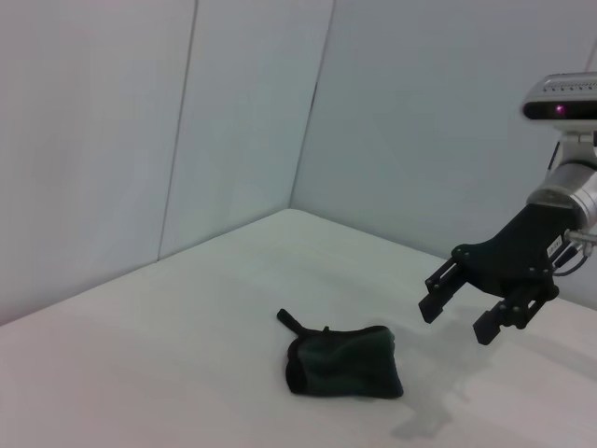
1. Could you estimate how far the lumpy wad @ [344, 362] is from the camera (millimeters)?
540
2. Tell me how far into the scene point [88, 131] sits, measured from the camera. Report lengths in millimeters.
526
